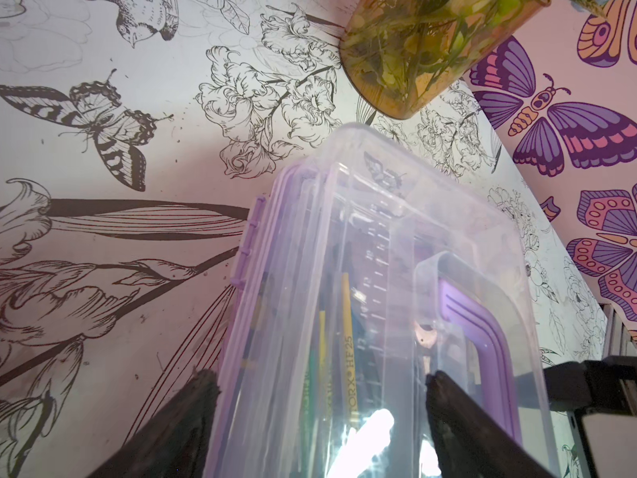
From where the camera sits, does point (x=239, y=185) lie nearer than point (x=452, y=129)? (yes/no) Yes
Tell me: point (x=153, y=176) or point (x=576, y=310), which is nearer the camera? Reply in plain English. The closer one is point (x=153, y=176).
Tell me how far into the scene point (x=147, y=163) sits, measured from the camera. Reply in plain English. 19.5 centimeters.
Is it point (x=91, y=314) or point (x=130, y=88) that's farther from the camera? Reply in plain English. I'd go with point (x=130, y=88).
